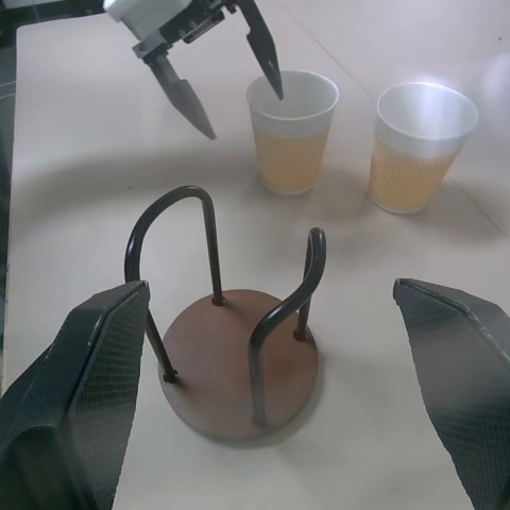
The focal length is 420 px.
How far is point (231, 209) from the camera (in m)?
0.362
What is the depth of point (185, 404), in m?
0.251
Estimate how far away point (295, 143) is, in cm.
32.8
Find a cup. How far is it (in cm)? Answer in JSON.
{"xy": [291, 128], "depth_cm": 31.5}
